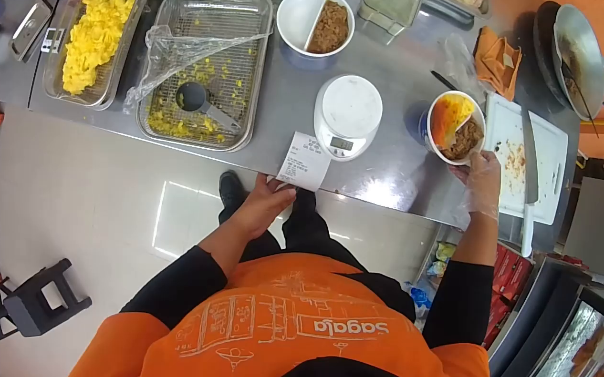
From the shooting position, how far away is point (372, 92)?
484 millimetres

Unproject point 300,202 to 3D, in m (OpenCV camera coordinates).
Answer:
(-0.007, 0.060, 1.251)

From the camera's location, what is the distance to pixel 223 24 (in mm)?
477

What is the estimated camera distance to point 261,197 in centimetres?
52.1

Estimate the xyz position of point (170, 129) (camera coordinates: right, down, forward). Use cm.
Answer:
(-23.6, -10.7, 48.6)

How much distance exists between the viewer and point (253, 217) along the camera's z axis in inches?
19.84

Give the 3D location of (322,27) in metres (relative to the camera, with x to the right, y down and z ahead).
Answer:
(0.045, -0.266, 0.438)

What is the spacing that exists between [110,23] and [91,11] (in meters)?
0.07

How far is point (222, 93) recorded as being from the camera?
50.1cm

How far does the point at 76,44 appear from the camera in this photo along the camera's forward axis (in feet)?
1.39

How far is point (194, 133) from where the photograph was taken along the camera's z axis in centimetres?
48.4

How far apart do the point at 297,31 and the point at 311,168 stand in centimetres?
24.6

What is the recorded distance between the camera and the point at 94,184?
122.7cm

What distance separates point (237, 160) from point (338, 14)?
329 millimetres

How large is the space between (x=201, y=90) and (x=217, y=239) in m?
0.26

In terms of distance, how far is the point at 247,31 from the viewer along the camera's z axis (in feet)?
1.58

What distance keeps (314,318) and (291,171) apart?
0.980 ft
